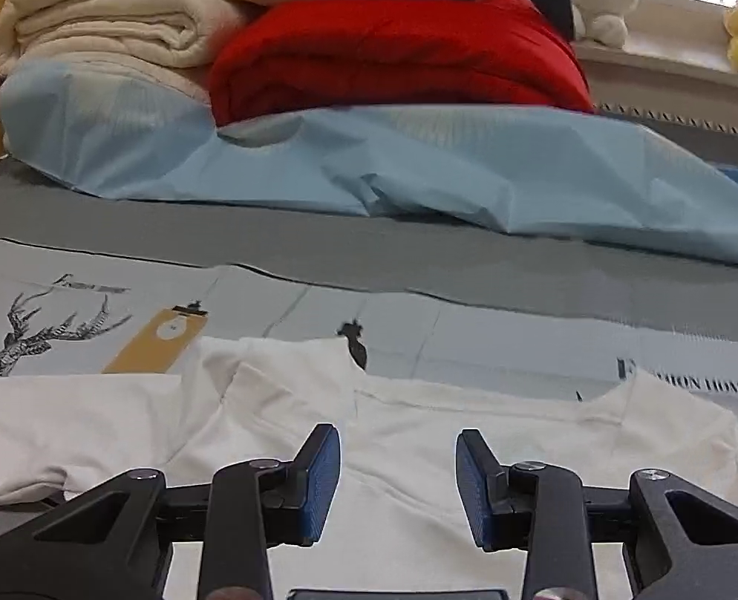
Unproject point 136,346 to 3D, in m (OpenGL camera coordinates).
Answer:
(-0.212, -0.041, -0.479)

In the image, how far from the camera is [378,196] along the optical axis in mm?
650

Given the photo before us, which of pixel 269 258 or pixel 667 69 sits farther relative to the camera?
pixel 667 69

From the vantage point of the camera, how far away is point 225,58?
0.732 metres

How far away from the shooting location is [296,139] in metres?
0.733

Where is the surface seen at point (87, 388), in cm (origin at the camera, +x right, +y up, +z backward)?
(-23.9, -7.4, -42.9)

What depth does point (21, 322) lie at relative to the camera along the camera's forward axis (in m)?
0.523

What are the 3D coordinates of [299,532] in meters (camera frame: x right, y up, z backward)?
(-0.012, -0.039, -0.089)

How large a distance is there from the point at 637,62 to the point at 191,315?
0.978 m

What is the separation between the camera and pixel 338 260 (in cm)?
58.3

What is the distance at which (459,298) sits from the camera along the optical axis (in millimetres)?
509

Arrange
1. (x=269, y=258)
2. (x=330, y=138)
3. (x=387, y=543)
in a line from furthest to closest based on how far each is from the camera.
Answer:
(x=330, y=138) > (x=269, y=258) > (x=387, y=543)

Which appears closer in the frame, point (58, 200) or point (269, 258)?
point (269, 258)

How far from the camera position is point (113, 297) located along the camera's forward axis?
0.552 meters

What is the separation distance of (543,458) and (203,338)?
0.982 feet

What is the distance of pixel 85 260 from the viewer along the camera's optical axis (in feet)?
2.075

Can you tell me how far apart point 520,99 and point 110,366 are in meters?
0.550

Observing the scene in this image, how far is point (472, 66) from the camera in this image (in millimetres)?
642

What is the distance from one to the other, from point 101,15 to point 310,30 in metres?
0.447

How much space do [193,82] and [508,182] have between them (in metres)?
0.533

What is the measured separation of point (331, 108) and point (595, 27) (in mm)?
684

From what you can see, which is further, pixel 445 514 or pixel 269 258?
pixel 269 258

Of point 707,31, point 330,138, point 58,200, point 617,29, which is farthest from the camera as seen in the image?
point 707,31
